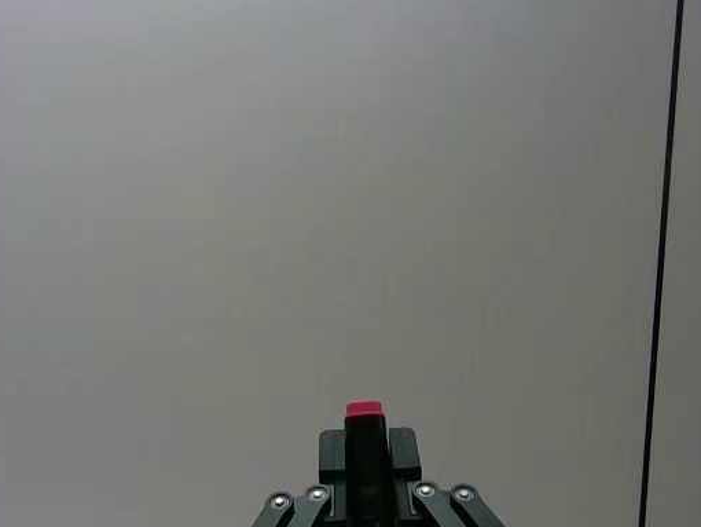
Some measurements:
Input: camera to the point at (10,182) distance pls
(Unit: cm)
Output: It's 44.6 centimetres away.
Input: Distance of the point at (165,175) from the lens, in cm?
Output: Approximately 42.0 centimetres.
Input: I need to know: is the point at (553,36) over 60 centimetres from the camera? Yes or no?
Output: no
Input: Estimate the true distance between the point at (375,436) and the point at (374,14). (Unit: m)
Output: Approximately 0.325 metres.
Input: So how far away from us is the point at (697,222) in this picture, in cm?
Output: 34.4 centimetres from the camera.
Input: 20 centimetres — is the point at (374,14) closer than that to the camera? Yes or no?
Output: no
